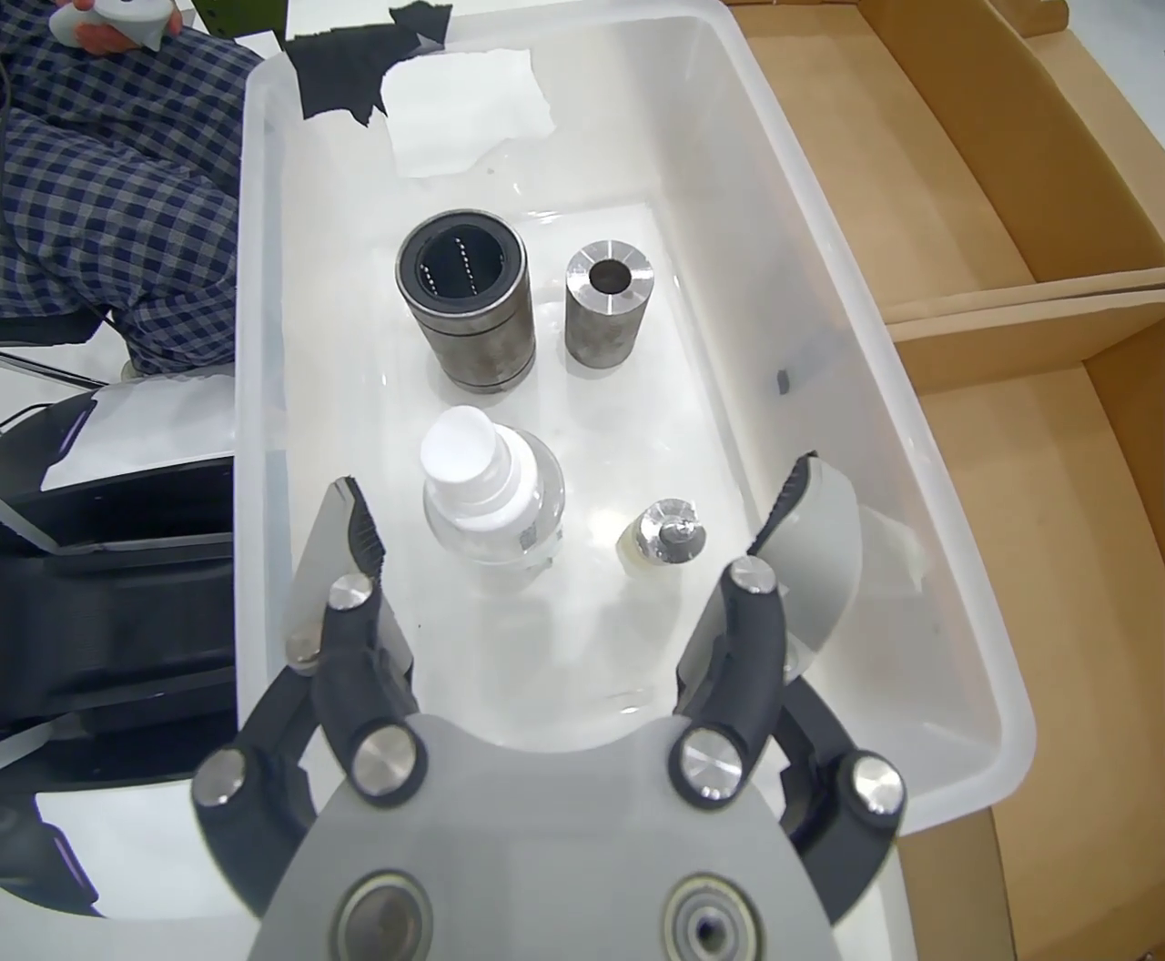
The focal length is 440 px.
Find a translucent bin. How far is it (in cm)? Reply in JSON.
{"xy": [762, 359], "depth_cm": 18.3}
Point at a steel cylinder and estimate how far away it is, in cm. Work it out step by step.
Location: (462, 278)
Edge pixels: (436, 217), (518, 381)
Size in pixels = sqrt((518 - 436)**2 + (381 - 217)**2) = 183 px
Real size ~ 8.0 cm
Distance = focal length * real size / size in pixels = 440 * 8.0 / 183 = 19.2 cm
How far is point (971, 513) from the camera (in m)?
0.208
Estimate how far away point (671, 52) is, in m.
0.183
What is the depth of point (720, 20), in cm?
16.3
